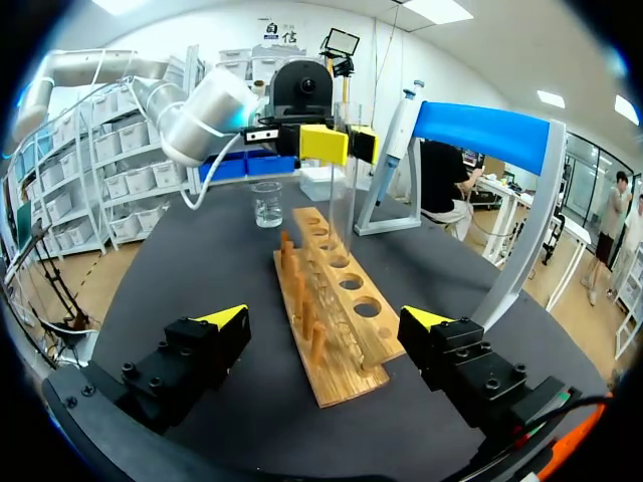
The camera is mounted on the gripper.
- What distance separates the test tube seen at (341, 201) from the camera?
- 6.7 in
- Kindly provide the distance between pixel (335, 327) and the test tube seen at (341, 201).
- 5.2 in
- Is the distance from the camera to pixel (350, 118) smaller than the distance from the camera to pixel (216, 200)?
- yes
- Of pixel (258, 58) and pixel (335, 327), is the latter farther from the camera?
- no
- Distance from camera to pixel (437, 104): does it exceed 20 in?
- no
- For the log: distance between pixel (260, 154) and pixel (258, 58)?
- 39.4 in
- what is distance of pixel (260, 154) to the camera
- 79.3 in
